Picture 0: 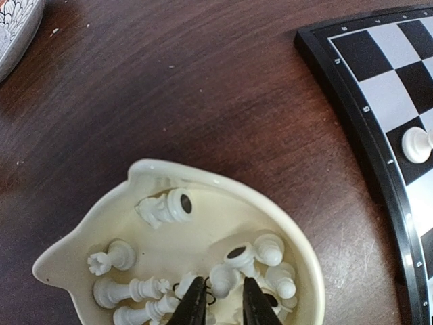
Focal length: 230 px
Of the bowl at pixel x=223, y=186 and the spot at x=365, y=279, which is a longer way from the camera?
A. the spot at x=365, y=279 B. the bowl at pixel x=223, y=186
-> A
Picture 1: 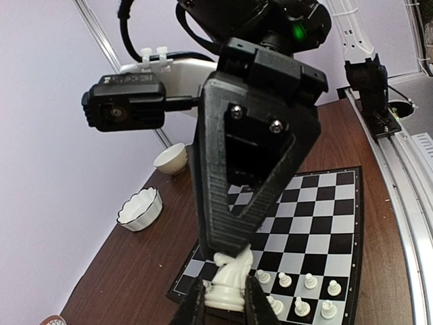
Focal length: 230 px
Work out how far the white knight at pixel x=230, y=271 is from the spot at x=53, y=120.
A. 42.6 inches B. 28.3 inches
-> B
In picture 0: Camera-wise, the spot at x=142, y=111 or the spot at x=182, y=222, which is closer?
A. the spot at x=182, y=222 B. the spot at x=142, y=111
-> A
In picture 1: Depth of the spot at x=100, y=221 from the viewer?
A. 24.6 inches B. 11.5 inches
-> A
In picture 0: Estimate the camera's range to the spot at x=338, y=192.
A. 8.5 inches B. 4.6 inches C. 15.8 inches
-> B
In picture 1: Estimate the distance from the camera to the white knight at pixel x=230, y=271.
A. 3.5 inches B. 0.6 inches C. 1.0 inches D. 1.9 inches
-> A
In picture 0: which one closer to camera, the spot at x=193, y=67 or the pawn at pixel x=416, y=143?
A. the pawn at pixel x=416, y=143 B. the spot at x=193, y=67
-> A
